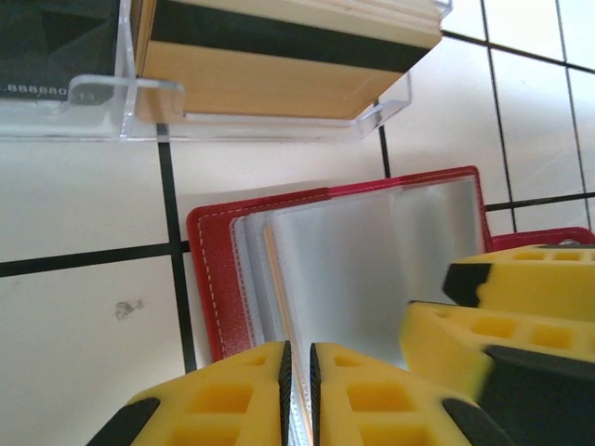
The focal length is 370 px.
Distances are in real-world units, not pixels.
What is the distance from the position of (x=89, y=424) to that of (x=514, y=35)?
306 millimetres

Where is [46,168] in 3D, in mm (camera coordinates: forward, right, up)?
(105, -72, 16)

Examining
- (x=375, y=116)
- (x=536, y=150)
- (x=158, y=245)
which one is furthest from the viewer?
(x=536, y=150)

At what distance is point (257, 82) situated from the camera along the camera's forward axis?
0.363ft

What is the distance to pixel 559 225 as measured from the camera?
24.8cm

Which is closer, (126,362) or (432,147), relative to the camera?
(126,362)

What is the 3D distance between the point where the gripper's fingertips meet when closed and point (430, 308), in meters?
0.04

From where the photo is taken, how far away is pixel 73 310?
4.15 inches

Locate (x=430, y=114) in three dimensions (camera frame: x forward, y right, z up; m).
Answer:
(0.191, 0.071, 0.058)

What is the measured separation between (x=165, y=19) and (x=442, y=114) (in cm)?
15.7

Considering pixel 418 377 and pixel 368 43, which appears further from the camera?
pixel 368 43

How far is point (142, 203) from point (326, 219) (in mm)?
65

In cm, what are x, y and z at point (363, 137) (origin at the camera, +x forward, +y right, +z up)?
(16.6, 3.0, 4.0)

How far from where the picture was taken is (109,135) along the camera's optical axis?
0.11 m

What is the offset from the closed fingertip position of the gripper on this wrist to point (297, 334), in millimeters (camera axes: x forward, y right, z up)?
(34, -1, -4)

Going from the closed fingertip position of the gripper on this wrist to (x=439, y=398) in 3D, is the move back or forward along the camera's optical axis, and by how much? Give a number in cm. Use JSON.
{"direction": "back", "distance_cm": 3.1}

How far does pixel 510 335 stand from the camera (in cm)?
9.0

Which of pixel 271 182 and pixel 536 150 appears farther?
pixel 536 150

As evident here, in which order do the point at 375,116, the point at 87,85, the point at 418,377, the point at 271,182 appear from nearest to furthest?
the point at 418,377 < the point at 87,85 < the point at 271,182 < the point at 375,116

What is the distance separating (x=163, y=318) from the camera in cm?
11.7

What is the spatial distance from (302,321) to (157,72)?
9.0cm

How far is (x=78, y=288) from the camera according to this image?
0.349 feet

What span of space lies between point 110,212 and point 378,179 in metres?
0.11

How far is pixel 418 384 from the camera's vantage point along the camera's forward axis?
68mm

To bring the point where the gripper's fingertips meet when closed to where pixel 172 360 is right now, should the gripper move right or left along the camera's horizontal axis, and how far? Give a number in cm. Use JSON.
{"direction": "left", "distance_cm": 4.1}

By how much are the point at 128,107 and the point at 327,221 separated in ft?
0.25

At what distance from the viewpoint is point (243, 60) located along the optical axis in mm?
100
